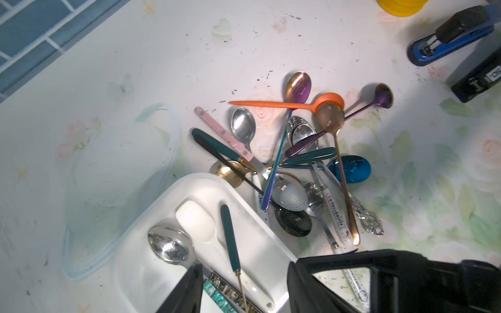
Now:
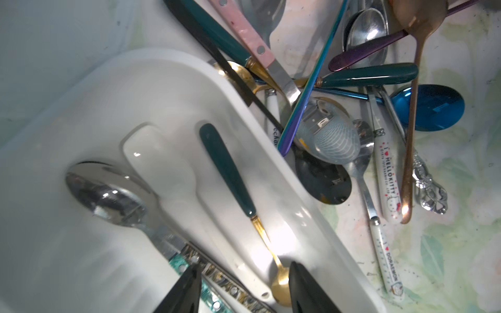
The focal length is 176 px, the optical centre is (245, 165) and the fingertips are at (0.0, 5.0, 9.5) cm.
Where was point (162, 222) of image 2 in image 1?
[196, 258]
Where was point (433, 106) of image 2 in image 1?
[349, 169]
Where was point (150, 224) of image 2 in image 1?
[189, 260]
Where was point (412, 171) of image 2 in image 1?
[352, 209]
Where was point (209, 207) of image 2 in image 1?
[224, 245]
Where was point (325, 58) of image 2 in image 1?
[283, 149]
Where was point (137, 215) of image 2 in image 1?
[183, 255]
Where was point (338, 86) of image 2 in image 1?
[294, 164]
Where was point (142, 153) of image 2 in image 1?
[185, 216]
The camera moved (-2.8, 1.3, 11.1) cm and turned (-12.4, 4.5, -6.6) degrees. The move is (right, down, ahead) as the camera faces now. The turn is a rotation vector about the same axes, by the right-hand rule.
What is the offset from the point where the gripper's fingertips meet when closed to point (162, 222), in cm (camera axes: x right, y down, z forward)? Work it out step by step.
In image 1: (196, 258)
Lens distortion: small
With the camera's turn undone = (196, 258) rotated by (12.4, -4.5, 6.6) degrees = (178, 209)
Disparity in x = 178 - 162 = 16 px
Pixels from centre = 178 - 245 = -67 px
Depth = (focal length × move right - pixels from centre × move ahead) / disparity = (176 × (-2.8) - (-67) × 11.1) / 16 = (-492.8 - (-743.7)) / 16 = 250.9 / 16 = 15.7 cm
Right of the camera ≈ -7.4 cm
Down from the camera ≈ 4.8 cm
Offset = (right, down, depth) - fingertips = (-7.4, 4.8, 15.7) - (0.0, 5.0, 9.5) = (-7.4, -0.2, 6.2) cm
Is that point where the fingertips would close? no
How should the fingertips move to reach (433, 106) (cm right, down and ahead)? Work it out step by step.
In image 1: (349, 169)
Lens distortion: small
With the camera's turn undone = (349, 169) rotated by (12.4, -4.5, 6.6) degrees = (333, 142)
Disparity in x = 333 - 433 = -100 px
Pixels from centre = 333 - 245 = 88 px
Depth = (focal length × move right - pixels from centre × move ahead) / disparity = (176 × (-2.8) - 88 × 11.1) / (-100) = (-492.8 - 976.8) / (-100) = -1469.6 / (-100) = 14.7 cm
Right of the camera ≈ 15.7 cm
Down from the camera ≈ -4.7 cm
Offset = (right, down, depth) - fingertips = (15.7, -4.7, 14.7) - (0.0, 5.0, 9.5) = (15.7, -9.7, 5.2) cm
Is that point where the fingertips would close? no
